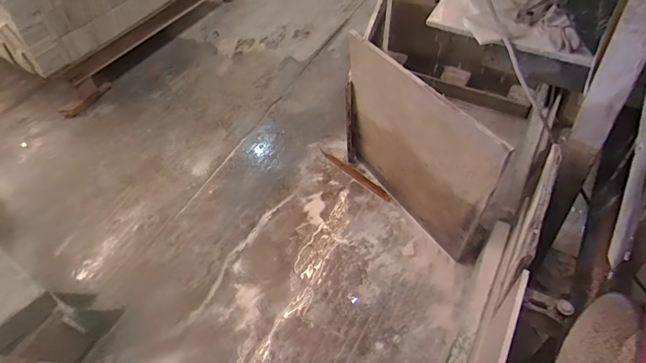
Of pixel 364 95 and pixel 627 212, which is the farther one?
pixel 364 95

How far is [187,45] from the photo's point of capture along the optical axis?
1.997m

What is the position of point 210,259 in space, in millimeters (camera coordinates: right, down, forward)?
(-390, 269, 1384)

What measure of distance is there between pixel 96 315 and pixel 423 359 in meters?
0.995

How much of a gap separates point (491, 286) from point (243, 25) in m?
1.704

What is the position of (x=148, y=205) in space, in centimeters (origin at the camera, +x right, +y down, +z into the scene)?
(-64.9, 9.1, 149.0)

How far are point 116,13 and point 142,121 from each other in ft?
1.524

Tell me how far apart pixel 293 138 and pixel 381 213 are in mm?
505

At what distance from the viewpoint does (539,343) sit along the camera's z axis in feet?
3.468

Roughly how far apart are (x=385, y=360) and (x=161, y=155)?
3.761ft

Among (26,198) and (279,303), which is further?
(26,198)

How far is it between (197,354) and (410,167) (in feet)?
2.826

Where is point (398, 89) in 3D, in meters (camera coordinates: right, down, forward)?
(0.194, -0.236, 1.022)

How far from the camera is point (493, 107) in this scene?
66.03 inches

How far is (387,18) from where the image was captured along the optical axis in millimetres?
1717

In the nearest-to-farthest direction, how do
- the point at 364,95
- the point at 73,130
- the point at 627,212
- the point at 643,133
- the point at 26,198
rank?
the point at 627,212, the point at 643,133, the point at 364,95, the point at 26,198, the point at 73,130

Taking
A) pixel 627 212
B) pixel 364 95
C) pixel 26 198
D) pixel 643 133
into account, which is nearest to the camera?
pixel 627 212

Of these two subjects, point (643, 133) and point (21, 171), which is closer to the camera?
point (643, 133)

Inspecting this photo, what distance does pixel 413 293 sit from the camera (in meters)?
1.264

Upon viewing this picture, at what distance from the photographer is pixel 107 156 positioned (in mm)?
1636

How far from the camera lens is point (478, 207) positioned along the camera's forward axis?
3.350 feet

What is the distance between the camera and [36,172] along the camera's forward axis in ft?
5.290

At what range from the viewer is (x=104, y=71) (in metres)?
1.785
